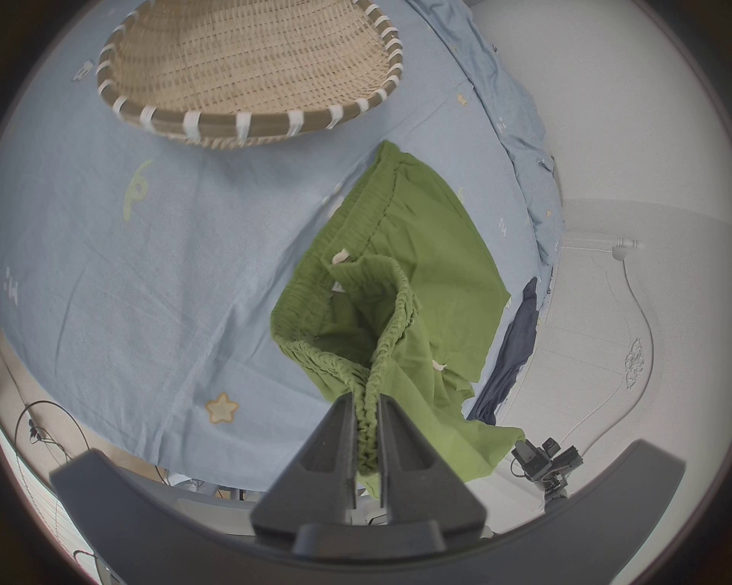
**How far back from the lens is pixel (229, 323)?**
~154 mm

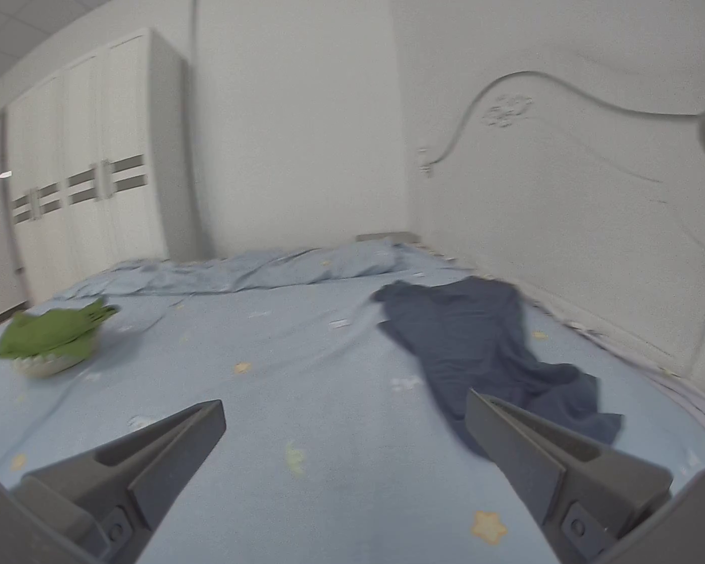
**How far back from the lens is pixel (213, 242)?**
~1837 mm

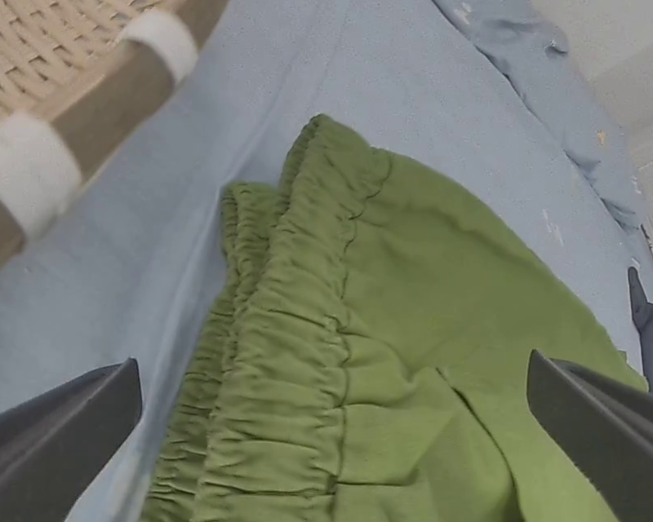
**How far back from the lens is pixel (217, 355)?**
~113 mm

